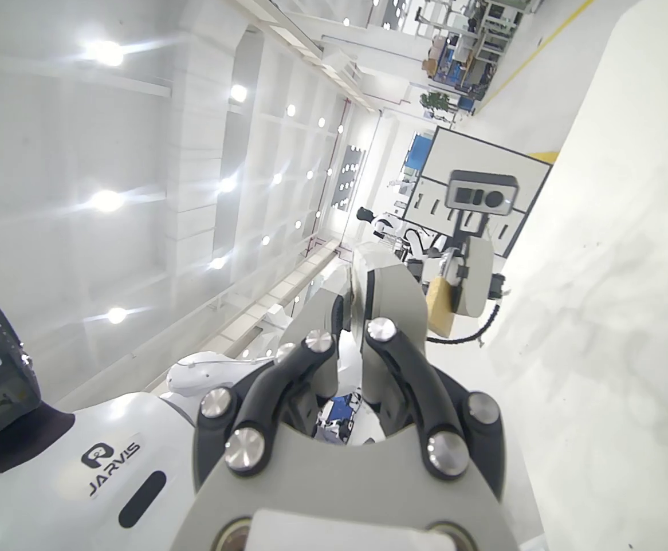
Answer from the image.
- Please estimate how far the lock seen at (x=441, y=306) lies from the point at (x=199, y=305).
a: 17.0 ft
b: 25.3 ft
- a
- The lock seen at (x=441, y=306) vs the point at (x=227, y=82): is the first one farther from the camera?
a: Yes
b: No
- b
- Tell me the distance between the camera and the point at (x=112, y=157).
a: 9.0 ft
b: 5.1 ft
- a
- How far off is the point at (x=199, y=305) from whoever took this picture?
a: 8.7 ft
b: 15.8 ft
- b
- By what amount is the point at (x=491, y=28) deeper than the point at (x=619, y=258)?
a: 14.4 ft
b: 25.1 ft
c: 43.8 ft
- a
